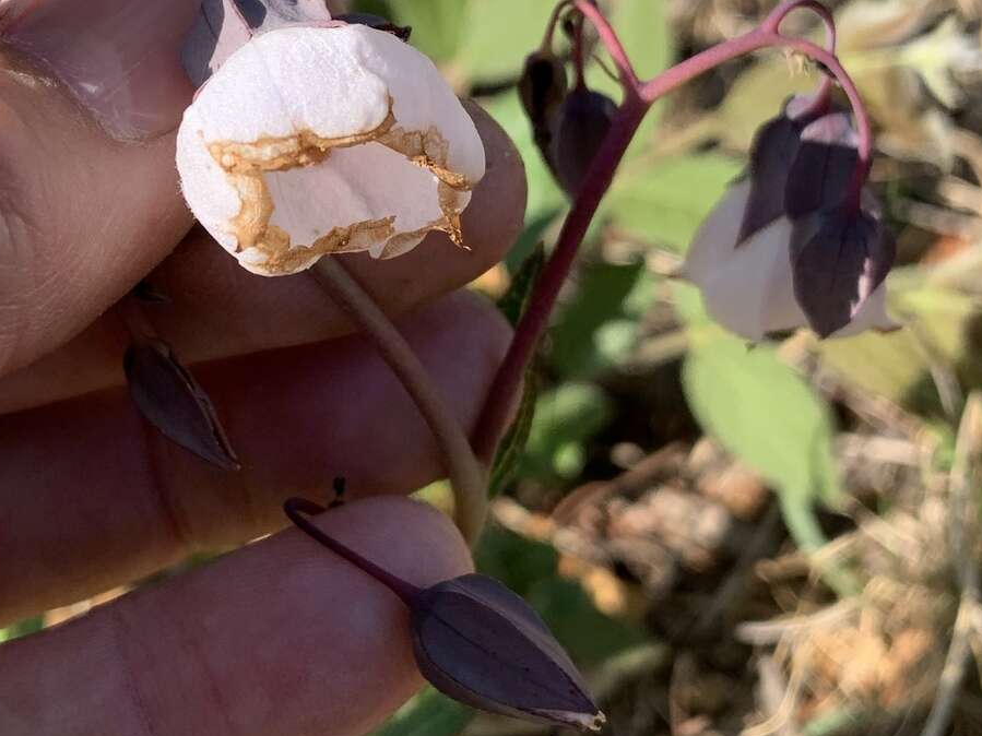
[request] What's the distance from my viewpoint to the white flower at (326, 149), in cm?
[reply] It's roughly 21.8 centimetres from the lens.
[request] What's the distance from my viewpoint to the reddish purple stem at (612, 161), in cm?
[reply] It's roughly 23.4 centimetres from the lens.
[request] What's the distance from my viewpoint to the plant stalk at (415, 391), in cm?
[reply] It's roughly 23.9 centimetres from the lens.
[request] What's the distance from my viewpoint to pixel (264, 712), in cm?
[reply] It's roughly 23.9 centimetres from the lens.
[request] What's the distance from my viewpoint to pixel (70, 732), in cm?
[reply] It's roughly 24.2 centimetres from the lens.
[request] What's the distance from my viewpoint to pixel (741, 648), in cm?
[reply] It's roughly 31.1 centimetres from the lens.
